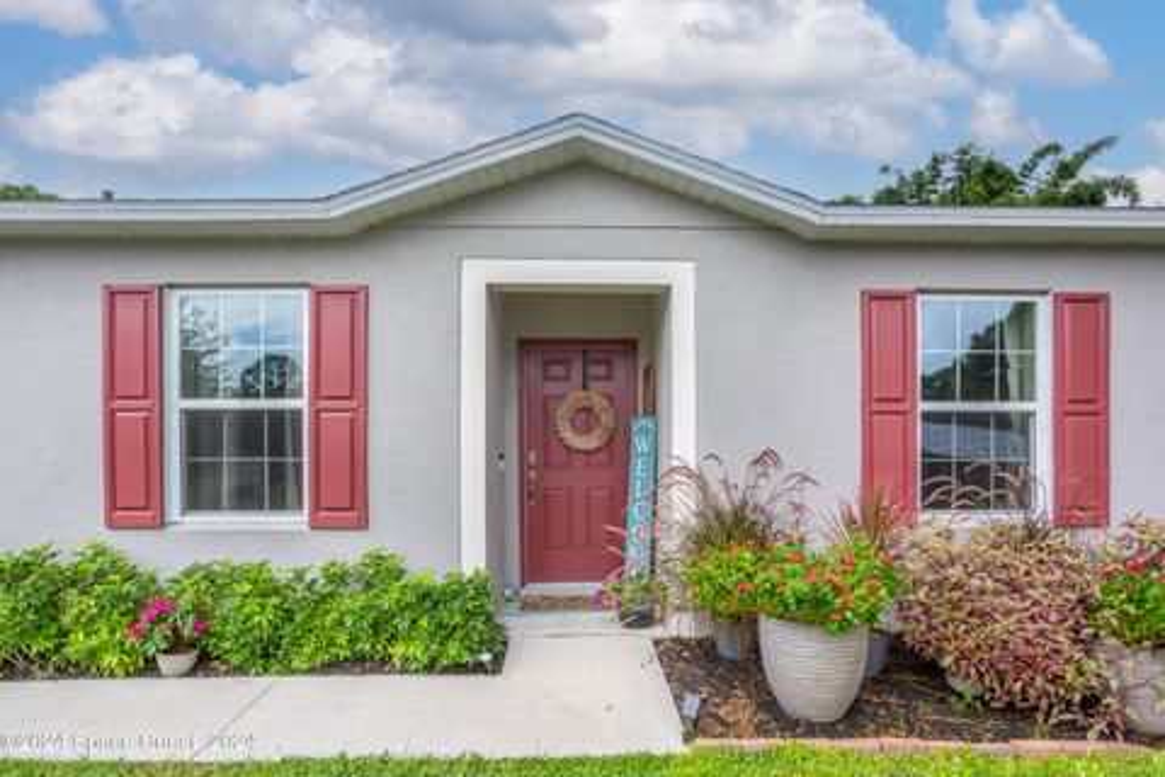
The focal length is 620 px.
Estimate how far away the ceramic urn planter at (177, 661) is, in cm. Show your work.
Edge pixels: (155, 661), (199, 654)
Actual size ~ 26.8 cm
Apparent size = sqrt((199 - 155)**2 + (661 - 654)**2) = 45 px
Depth = focal length * actual size / apparent size = 620 * 26.8 / 45 = 369.2 cm
